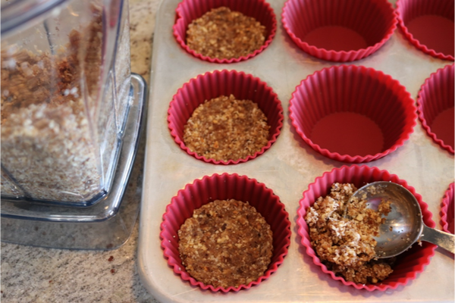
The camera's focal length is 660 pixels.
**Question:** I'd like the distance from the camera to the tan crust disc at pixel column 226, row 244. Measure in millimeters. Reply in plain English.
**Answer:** The depth is 350 millimeters.

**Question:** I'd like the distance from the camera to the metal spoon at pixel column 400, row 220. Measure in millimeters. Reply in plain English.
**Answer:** The depth is 342 millimeters.

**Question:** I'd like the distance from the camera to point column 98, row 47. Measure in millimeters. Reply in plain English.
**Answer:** The depth is 305 millimeters.

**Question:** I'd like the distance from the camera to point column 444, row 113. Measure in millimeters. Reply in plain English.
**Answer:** The depth is 403 millimeters.

